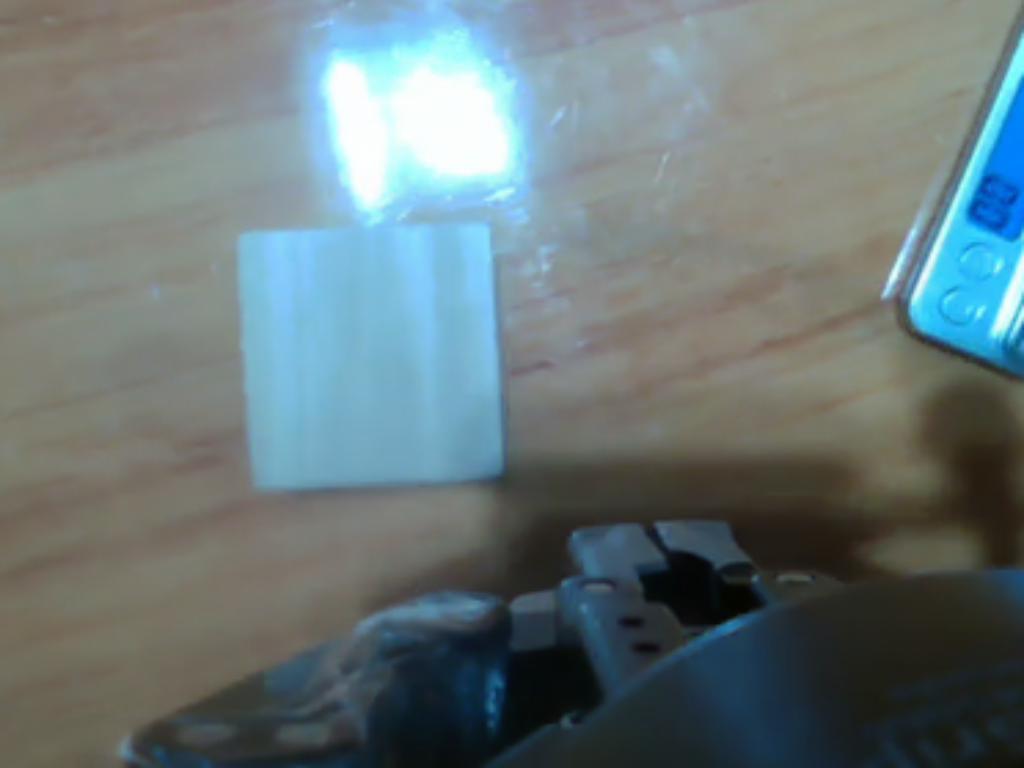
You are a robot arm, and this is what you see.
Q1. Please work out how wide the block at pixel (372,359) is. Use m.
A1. About 0.058 meters, judging by the image.

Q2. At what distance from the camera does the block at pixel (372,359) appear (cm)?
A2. The camera is 28.6 centimeters from the block at pixel (372,359).

